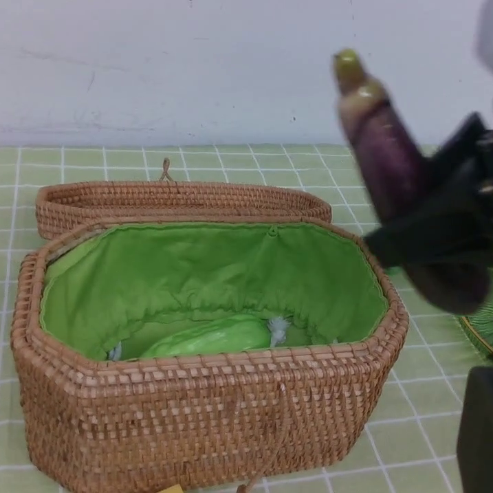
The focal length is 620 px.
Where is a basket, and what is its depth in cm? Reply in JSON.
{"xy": [195, 421], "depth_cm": 39.5}
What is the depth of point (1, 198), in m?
0.68
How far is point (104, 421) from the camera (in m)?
0.38
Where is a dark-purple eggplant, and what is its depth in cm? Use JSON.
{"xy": [452, 285], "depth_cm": 35.5}
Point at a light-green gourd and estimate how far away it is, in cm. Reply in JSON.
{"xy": [234, 333], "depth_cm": 51.4}
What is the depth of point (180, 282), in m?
0.52
